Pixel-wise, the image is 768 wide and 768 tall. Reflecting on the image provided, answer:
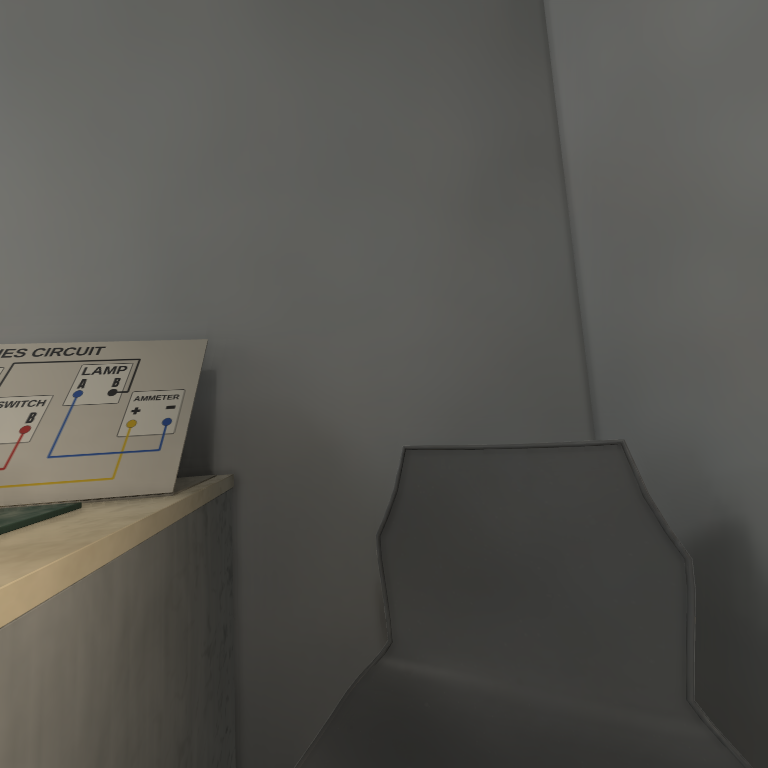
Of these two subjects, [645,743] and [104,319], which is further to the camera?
[104,319]

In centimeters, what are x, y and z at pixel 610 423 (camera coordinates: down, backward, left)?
(8.7, -78.2, -50.1)

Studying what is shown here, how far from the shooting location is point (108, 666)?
318 millimetres

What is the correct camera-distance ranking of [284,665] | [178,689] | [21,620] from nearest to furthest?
[21,620]
[178,689]
[284,665]

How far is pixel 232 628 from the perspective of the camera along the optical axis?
0.664 m

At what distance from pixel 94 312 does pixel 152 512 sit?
53.7 centimetres

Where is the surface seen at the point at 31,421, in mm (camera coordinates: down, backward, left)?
(58, -552, 550)

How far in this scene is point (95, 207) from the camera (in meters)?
0.744

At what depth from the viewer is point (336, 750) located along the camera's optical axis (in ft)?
1.365

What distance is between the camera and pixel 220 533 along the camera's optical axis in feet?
2.042

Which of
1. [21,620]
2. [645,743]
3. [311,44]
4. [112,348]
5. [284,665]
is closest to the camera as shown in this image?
[21,620]

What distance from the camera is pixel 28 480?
49.9 cm

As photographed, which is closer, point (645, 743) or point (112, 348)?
point (645, 743)

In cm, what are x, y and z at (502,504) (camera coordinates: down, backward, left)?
(18.9, -55.6, -18.6)

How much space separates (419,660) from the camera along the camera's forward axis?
526mm

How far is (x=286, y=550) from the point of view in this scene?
71.8cm

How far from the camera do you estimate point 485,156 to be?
0.875 m

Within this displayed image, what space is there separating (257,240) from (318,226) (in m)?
0.138

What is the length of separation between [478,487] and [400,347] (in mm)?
353

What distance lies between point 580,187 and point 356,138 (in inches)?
21.45

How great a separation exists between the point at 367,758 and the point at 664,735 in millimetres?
338

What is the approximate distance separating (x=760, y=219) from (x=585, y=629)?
616 millimetres
